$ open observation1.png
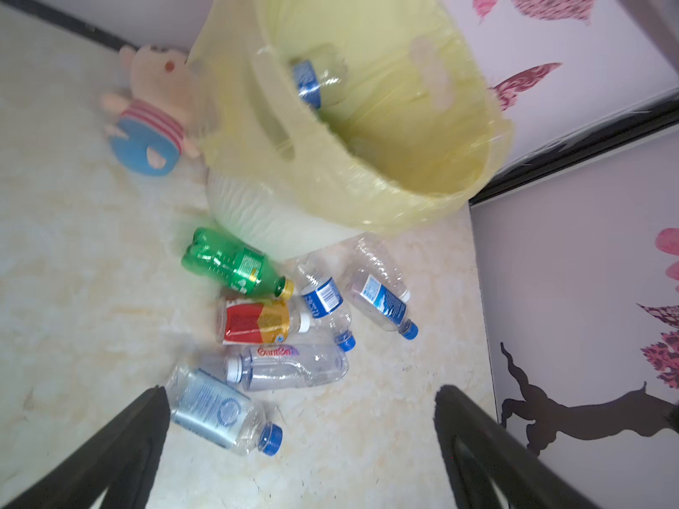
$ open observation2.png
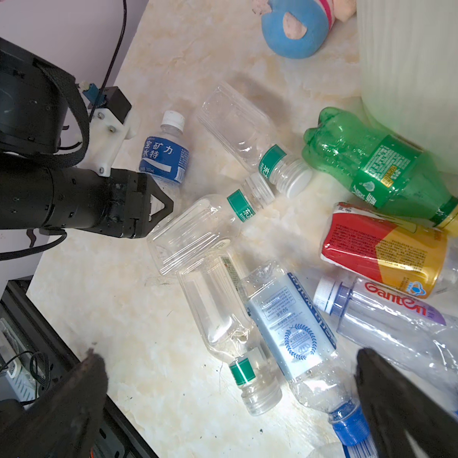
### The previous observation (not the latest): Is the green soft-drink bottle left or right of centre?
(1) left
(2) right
1

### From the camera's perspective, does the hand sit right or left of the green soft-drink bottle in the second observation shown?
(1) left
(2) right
1

